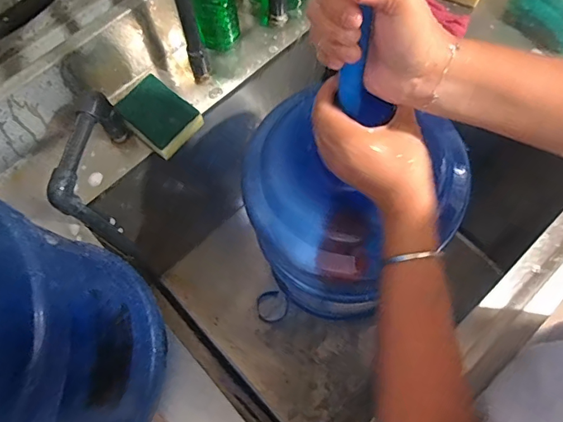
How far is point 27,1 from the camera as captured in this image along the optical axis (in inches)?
21.00

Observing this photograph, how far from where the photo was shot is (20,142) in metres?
0.570

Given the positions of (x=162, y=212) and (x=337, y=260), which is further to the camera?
(x=162, y=212)

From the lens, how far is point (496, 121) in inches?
13.16

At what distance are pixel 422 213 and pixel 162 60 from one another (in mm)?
457

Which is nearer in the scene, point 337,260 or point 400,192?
point 400,192

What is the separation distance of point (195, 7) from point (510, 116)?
1.447ft

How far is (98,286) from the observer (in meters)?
0.354

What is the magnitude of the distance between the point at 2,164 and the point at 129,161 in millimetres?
166

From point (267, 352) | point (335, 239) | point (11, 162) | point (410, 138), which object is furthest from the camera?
point (267, 352)

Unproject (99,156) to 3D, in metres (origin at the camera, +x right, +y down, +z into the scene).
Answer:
(-0.254, -0.076, 0.596)

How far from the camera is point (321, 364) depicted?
0.827m

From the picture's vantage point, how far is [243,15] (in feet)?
2.303

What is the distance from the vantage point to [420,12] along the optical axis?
297 mm

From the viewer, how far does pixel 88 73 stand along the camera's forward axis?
578mm

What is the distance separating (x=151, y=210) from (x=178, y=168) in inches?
4.21

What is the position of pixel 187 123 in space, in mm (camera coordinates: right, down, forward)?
(-127, -118, 583)

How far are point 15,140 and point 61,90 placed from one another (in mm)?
90

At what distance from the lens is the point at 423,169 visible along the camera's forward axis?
38.4 centimetres

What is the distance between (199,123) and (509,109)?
0.393 metres

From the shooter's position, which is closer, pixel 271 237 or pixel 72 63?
pixel 271 237

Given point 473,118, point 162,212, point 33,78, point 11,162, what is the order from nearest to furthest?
point 473,118 < point 33,78 < point 11,162 < point 162,212

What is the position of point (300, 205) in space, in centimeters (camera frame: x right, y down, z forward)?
(2.0, -0.5, 47.4)
